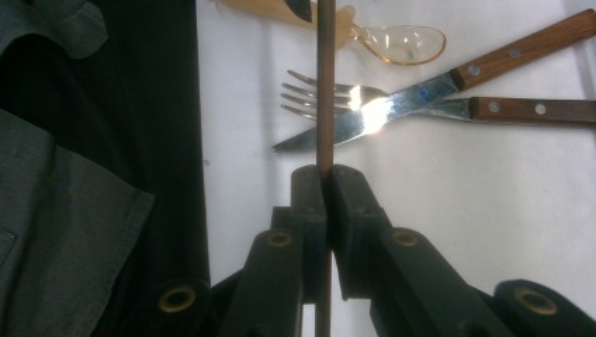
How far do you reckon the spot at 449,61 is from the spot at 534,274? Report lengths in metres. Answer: Just about 0.127 m.
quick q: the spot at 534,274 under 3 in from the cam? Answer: No.
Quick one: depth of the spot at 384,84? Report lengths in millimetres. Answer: I'd estimate 171 mm.
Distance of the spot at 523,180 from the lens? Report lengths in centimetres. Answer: 17.0 cm.
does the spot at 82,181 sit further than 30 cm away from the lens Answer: No.
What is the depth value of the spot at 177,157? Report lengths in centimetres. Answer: I'd estimate 20.9 cm.
